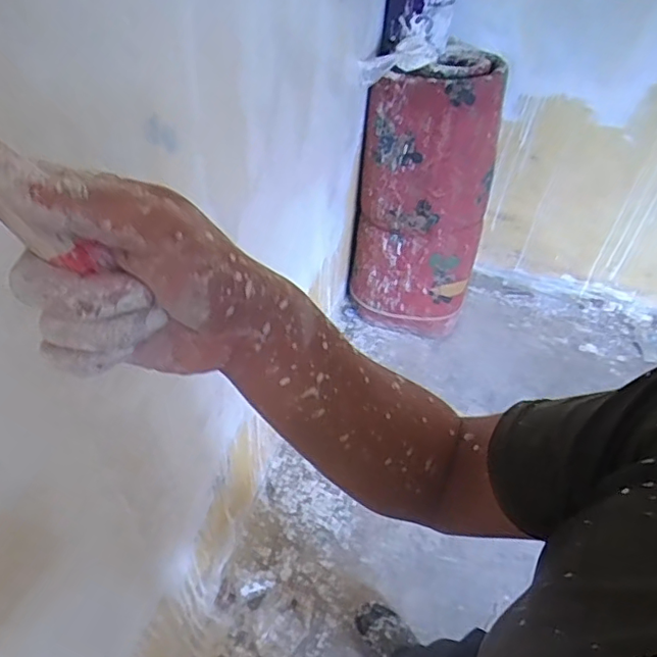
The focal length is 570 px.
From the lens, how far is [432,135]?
1.470 m

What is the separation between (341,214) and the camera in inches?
60.13

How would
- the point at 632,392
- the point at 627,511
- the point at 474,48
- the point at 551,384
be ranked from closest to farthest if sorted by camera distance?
the point at 627,511, the point at 632,392, the point at 474,48, the point at 551,384

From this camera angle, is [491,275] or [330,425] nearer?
[330,425]

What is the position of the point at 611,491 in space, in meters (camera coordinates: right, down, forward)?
(0.132, 0.076, 0.267)

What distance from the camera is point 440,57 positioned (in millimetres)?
1487

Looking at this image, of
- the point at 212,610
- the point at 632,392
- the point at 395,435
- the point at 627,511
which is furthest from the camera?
the point at 212,610

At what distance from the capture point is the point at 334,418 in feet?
1.064

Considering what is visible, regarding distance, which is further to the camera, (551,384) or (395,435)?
(551,384)

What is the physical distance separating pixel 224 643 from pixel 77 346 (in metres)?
1.261

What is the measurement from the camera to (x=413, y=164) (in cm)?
154.4

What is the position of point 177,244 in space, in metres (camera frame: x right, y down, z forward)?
(-0.058, -0.032, 0.219)

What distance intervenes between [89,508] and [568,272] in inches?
73.31

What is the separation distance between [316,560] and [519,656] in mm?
1230

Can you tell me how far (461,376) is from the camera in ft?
6.055

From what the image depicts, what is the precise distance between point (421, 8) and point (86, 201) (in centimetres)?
141.2

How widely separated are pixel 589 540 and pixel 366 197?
58.60 inches

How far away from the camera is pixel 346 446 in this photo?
340 mm

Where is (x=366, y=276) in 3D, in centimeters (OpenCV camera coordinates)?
(12.2, -16.5, 184.0)

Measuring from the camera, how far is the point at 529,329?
80.05 inches

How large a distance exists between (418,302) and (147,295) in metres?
1.654

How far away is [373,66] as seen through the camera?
138.8cm

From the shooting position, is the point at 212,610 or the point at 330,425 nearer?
the point at 330,425
